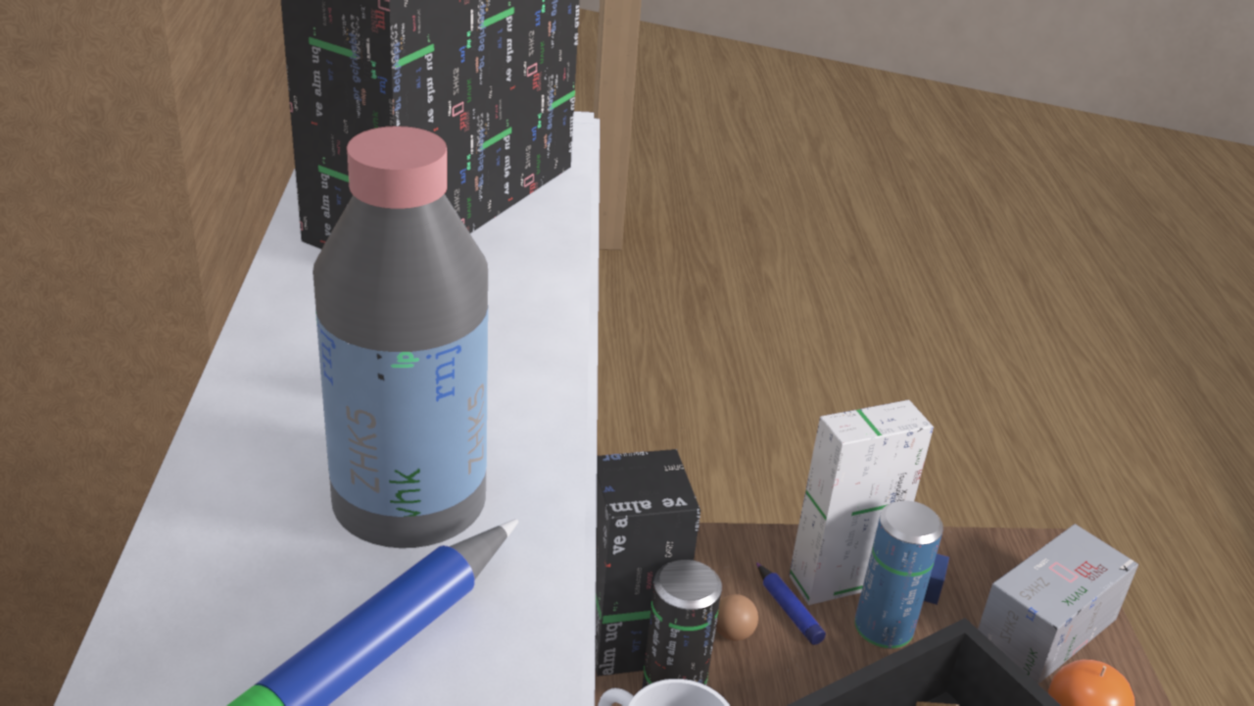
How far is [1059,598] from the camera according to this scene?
109.2cm

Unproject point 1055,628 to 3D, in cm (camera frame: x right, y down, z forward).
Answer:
(35.9, 23.0, 106.5)

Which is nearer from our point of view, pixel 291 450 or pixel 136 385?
pixel 291 450

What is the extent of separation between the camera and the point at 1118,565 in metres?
1.132

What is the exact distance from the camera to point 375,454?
423mm

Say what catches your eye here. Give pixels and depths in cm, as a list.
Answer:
- box [854,493]: 109.8 cm

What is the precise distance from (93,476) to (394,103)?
4.270ft

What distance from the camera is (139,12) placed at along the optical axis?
1.320 meters

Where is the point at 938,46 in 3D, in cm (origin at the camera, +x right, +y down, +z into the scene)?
(103.0, -101.4, 421.2)

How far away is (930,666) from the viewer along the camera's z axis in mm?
1044

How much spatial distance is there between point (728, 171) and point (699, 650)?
271.4 centimetres

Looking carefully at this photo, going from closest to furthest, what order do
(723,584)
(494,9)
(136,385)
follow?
1. (494,9)
2. (723,584)
3. (136,385)

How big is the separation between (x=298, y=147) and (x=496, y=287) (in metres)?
0.110

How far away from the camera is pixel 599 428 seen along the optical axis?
258.9 centimetres

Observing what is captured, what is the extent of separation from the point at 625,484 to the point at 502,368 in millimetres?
482

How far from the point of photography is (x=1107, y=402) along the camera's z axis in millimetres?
2791

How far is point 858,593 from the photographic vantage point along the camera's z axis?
1.181 m
